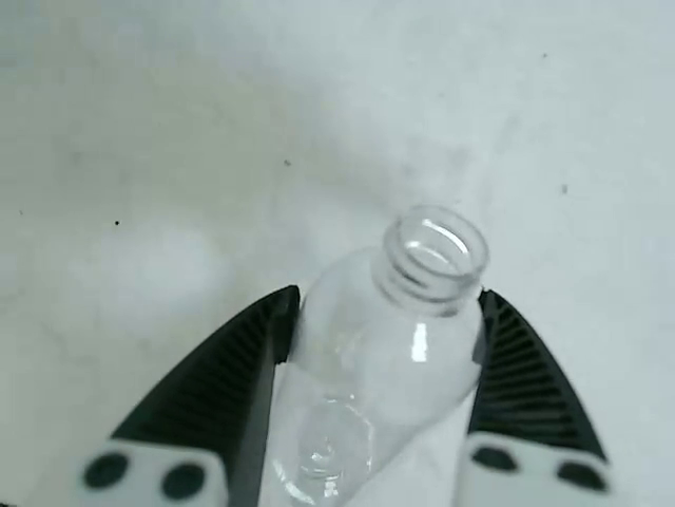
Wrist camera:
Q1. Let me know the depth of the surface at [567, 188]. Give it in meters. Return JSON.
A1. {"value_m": 0.152}

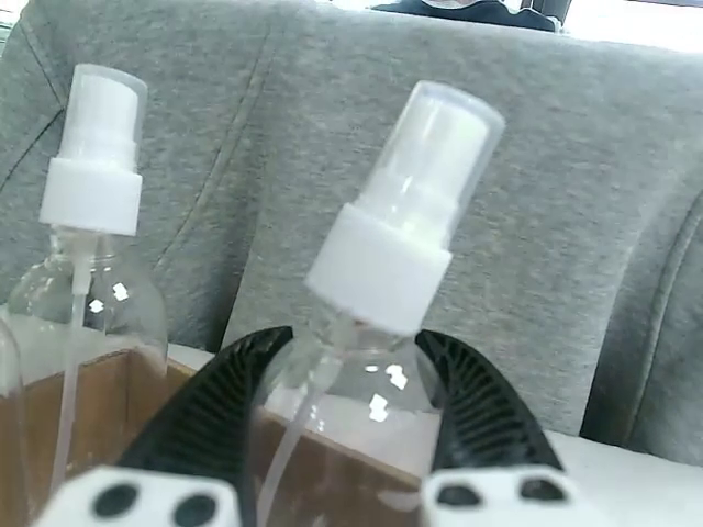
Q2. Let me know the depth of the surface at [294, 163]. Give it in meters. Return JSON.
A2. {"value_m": 0.234}

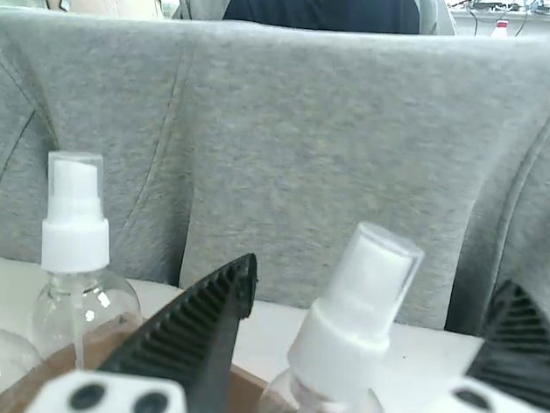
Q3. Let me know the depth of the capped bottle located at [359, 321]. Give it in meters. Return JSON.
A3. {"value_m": 0.094}

